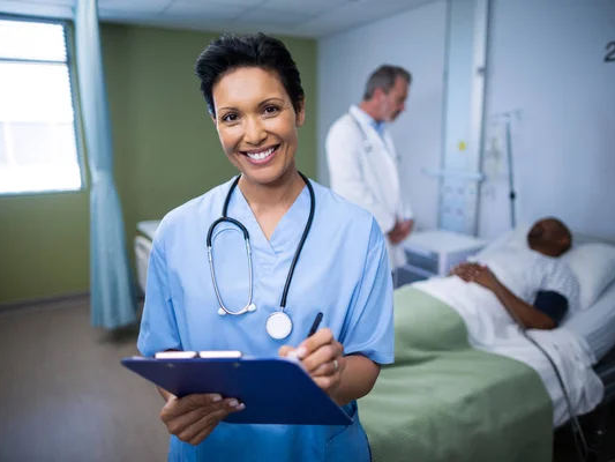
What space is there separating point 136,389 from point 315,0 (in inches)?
99.9

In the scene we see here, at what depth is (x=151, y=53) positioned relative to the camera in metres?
3.68

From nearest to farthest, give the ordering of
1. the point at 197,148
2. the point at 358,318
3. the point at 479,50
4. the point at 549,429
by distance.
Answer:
the point at 358,318 < the point at 549,429 < the point at 479,50 < the point at 197,148

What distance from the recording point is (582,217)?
2.39m

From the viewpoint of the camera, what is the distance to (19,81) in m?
3.32

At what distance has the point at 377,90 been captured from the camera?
235 cm

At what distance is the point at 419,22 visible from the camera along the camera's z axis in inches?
123

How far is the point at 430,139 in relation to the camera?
3.18 metres

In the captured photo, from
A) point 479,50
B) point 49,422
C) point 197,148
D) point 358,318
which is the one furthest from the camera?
point 197,148

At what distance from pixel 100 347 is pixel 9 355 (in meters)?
0.52

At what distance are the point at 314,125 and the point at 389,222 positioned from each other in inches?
91.8

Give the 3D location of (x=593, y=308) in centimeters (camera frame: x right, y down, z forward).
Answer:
(121, 33, 192)

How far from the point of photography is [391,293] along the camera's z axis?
2.80ft

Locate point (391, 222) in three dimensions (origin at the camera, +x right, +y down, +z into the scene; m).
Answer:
(0.44, -0.04, 2.37)

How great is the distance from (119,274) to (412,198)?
82.7 inches

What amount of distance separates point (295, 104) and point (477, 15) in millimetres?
2352

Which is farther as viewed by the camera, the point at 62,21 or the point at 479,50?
the point at 62,21

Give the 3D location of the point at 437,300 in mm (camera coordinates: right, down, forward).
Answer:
(518, 277, 1817)

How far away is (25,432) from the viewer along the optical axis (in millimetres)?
2095

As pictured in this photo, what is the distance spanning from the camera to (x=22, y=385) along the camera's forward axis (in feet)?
8.19

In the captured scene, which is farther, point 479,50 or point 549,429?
point 479,50

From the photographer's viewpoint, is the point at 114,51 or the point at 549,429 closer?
the point at 549,429

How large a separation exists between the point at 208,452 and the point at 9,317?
128 inches
